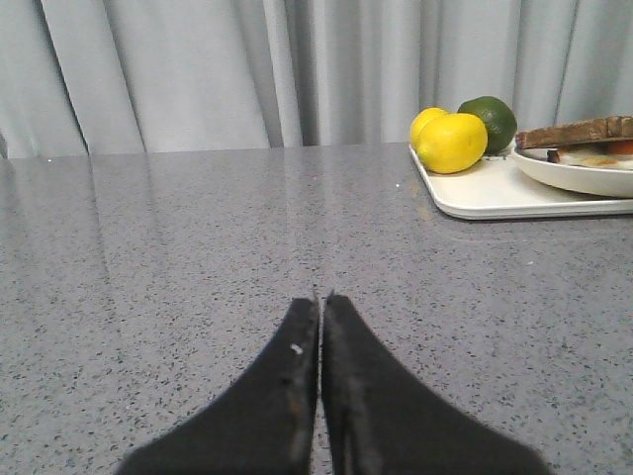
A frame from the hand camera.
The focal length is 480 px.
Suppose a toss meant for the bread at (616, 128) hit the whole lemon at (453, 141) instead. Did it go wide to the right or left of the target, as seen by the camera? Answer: left
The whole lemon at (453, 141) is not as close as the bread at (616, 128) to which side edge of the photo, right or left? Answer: right
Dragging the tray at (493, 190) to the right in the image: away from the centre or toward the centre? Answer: away from the centre
